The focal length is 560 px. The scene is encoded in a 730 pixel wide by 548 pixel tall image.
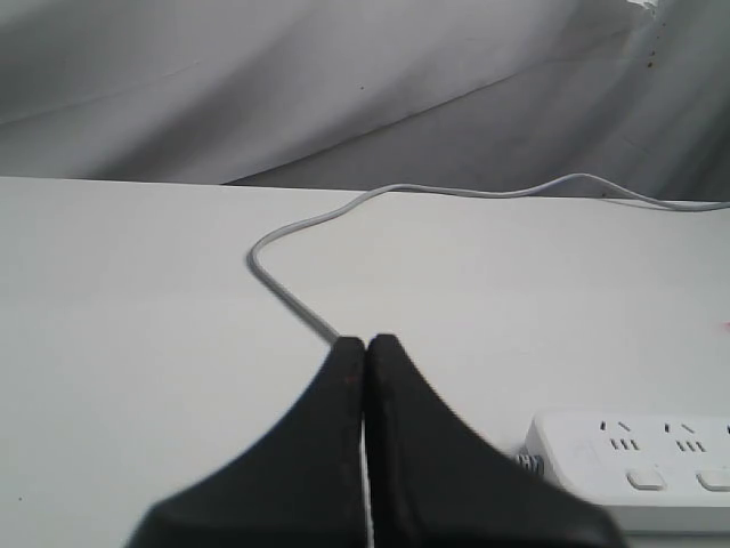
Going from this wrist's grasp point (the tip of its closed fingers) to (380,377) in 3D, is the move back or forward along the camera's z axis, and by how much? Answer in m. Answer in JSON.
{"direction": "back", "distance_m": 0.025}

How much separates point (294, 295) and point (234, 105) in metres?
0.477

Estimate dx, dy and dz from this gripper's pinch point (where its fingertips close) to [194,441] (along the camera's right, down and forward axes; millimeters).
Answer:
(-104, 86, 225)

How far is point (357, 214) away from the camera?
64.5cm

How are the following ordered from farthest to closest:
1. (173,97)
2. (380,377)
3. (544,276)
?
(173,97) > (544,276) > (380,377)

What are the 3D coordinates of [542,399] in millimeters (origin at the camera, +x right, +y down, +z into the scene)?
(126, 105, 395)

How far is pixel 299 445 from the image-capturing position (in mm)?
73

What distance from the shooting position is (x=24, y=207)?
0.586 meters

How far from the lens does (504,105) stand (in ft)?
3.171

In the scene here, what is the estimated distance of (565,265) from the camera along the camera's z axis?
0.580 meters

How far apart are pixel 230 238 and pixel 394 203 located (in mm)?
209

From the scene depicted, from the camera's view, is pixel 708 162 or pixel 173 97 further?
pixel 708 162

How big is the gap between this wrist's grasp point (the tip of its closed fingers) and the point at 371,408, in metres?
0.023

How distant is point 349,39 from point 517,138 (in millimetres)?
352

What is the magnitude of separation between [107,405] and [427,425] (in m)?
0.341

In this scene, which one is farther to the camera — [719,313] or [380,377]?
[719,313]

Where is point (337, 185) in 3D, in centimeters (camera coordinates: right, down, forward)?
(-4.5, -10.9, 97.0)

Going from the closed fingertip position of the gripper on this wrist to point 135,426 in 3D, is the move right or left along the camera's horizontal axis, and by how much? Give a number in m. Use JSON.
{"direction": "left", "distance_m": 0.143}

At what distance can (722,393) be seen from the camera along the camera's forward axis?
417 millimetres

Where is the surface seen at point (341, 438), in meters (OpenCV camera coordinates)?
(-0.003, 0.025, 0.074)

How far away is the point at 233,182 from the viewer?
0.925 m

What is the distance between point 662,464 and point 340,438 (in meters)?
0.304

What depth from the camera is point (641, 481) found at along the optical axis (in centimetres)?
30.0

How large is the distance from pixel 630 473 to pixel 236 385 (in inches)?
9.70

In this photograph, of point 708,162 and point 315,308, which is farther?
point 708,162

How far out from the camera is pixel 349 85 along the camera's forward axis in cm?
88.8

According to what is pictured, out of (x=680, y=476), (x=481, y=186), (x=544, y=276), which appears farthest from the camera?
(x=481, y=186)
